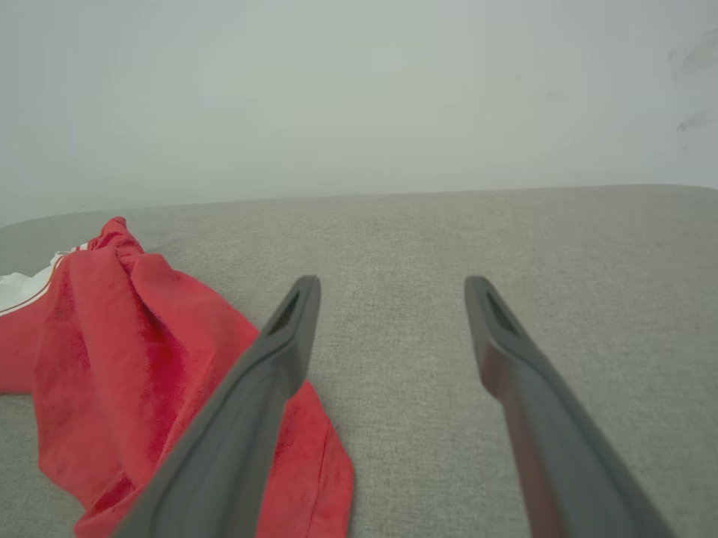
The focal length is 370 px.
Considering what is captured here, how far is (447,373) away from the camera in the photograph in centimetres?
23.1

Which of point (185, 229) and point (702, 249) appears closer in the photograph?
point (702, 249)

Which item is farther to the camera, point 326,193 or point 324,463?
point 326,193

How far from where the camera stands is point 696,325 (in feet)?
0.747

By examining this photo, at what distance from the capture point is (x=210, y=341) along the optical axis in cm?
21.5

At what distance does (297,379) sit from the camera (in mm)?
86

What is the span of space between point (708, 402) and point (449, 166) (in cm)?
46.2

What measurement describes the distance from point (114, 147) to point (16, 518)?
0.634m

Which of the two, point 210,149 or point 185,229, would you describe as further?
point 210,149

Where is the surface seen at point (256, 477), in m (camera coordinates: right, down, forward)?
(-0.018, 0.037, 0.066)

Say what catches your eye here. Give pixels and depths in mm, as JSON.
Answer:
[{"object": "garment", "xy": [114, 351], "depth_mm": 216}]

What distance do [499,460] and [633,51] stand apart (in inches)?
21.41

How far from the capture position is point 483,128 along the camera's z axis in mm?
534

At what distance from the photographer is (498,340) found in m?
0.081

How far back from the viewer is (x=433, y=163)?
22.84 inches

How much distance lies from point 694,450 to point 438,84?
1.642 ft

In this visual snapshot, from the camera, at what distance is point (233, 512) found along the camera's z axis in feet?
0.187

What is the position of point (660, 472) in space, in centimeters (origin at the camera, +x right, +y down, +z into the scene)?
(15.3, 10.4, 16.9)
